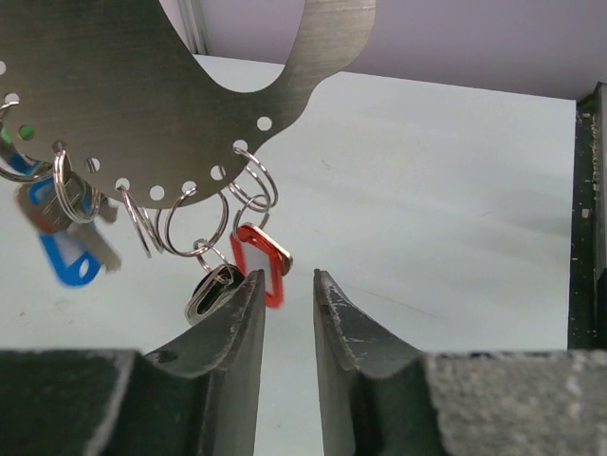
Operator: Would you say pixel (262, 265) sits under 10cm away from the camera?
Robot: no
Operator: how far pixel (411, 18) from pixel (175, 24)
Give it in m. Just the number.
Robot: 0.454
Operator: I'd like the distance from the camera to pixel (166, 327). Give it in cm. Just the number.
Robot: 36.1
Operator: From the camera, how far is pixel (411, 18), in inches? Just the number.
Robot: 26.0
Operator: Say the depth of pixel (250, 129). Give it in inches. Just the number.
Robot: 4.8
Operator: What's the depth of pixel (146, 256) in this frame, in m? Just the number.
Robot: 0.424
